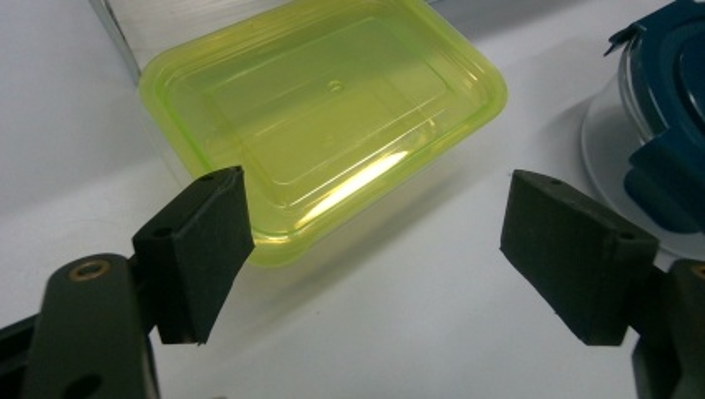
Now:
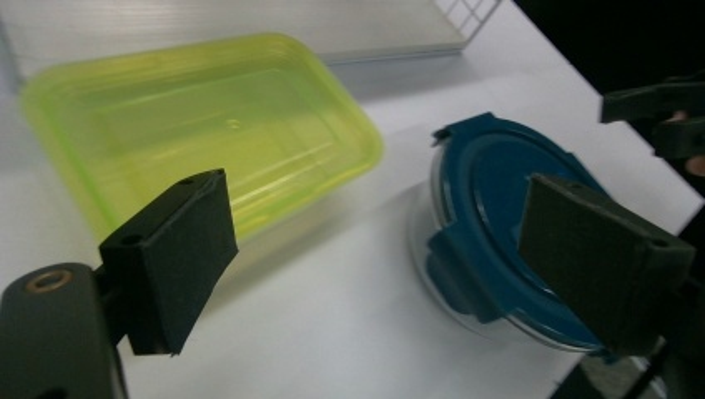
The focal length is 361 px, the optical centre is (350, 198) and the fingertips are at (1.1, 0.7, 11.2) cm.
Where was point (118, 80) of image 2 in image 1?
[219, 57]
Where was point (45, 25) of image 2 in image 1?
[150, 16]
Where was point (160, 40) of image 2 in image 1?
[250, 9]
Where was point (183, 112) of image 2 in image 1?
[283, 81]
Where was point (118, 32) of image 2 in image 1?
[212, 9]
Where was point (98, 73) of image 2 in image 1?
[200, 53]
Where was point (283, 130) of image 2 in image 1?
[386, 86]
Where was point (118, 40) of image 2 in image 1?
[213, 18]
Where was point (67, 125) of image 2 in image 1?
[180, 110]
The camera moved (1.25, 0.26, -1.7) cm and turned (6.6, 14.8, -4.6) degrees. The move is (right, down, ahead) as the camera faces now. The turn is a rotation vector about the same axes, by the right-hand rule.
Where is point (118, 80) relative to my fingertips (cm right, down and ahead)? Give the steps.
In image 1: (219, 57)
Lens distortion: small
Corrected for the turn = (219, 57) rotated by (-6.6, -14.8, 4.6) degrees = (120, 73)
Disparity in y = 73 - 80 = -7 px, too small to triangulate
Depth ≈ 17.1 cm
Right of the camera ≈ -11.1 cm
Down from the camera ≈ -5.7 cm
Offset = (right, down, depth) - fingertips = (-11.1, -5.7, 17.1) - (1.1, 0.7, 11.2) = (-12.2, -6.4, 5.9) cm
Between the fingers? no
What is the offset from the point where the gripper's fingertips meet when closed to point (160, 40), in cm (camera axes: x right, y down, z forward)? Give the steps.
In image 1: (250, 9)
Lens distortion: small
Corrected for the turn = (250, 9) rotated by (-6.6, -14.8, 4.6) degrees = (164, 31)
Disparity in y = 31 - 40 = -9 px, too small to triangulate
Depth ≈ 23.1 cm
Right of the camera ≈ -12.3 cm
Down from the camera ≈ -10.2 cm
Offset = (right, down, depth) - fingertips = (-12.3, -10.2, 23.1) - (1.1, 0.7, 11.2) = (-13.4, -10.9, 11.9) cm
Between the fingers? no
